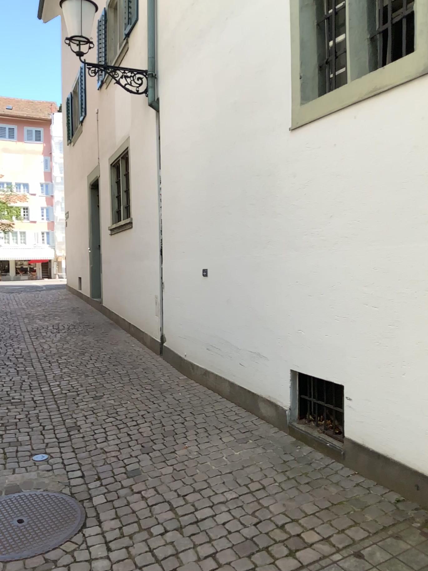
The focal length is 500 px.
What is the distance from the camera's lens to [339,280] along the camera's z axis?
3347 mm

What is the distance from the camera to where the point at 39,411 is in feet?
15.2

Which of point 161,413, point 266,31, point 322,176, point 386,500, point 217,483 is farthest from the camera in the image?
point 161,413

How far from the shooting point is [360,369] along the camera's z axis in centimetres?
318

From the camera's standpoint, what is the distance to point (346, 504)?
284 cm

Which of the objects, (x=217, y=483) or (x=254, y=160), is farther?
(x=254, y=160)

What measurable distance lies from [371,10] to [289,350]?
266 centimetres

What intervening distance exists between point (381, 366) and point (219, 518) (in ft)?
4.25

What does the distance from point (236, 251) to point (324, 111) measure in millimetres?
1613

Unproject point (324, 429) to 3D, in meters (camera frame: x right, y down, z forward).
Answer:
(0.81, 1.05, 3.65)

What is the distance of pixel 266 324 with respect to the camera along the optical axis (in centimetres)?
419

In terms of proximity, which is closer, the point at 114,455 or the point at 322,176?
the point at 322,176

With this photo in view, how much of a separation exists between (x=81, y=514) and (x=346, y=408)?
1.78 meters

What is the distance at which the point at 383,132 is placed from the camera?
2958 millimetres

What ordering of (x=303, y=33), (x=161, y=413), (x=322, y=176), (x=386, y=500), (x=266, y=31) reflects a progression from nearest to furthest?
1. (x=386, y=500)
2. (x=322, y=176)
3. (x=303, y=33)
4. (x=266, y=31)
5. (x=161, y=413)

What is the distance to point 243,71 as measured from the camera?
4.41 m

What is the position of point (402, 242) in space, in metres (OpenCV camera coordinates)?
(1.08, -0.25, 2.85)

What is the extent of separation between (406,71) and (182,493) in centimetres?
284

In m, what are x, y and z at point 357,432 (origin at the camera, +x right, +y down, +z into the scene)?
(0.92, 0.94, 3.22)

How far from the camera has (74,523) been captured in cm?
289

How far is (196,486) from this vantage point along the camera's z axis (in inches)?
126

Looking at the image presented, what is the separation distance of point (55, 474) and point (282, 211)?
2.54m

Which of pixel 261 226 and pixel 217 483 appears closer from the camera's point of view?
pixel 217 483
